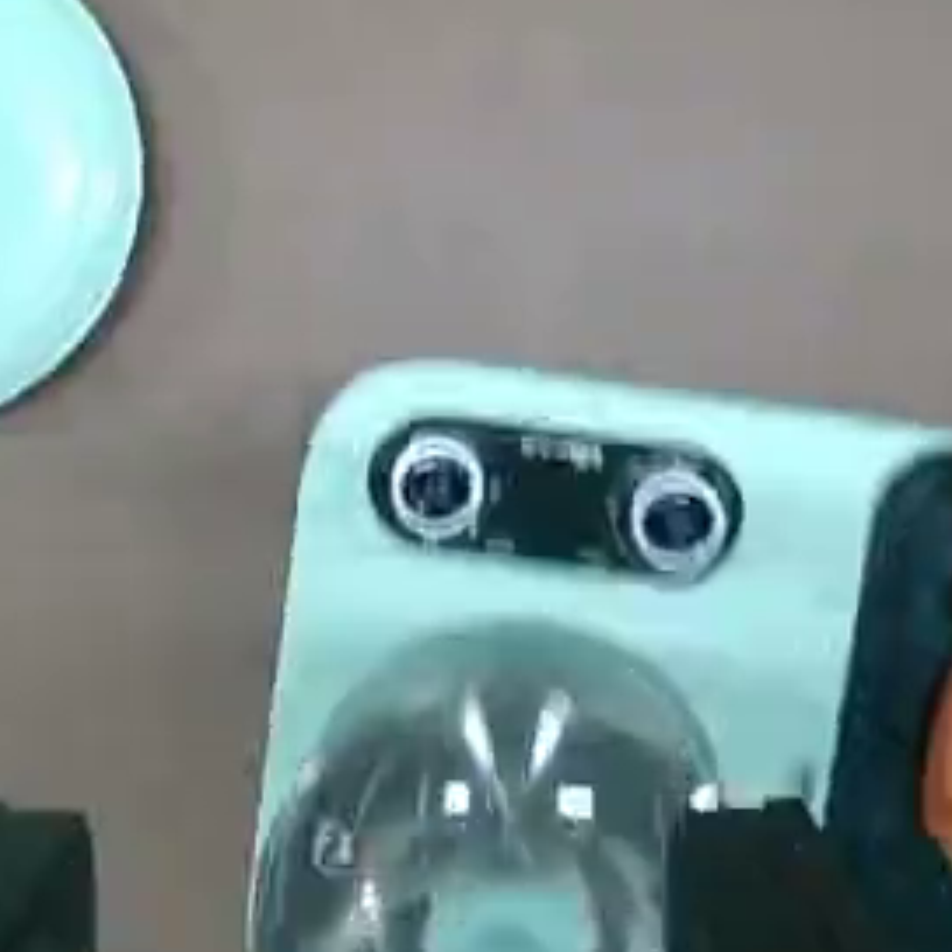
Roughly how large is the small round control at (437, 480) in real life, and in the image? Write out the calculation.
Actual size ≈ 3.7 cm
Opposite edges: (437, 435), (437, 540)
Size in pixels = 540 - 435 = 105 px
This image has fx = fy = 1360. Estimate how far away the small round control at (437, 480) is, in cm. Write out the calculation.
Distance from the camera = focal length · actual size / size in pixels = 1360 · 3.7 / 105 = 47.9 cm
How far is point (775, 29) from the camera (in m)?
0.528
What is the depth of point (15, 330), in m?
0.536
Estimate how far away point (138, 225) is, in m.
0.539
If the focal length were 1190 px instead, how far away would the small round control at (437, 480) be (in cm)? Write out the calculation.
Distance from the camera = focal length · actual size / size in pixels = 1190 · 3.7 / 105 = 41.9 cm
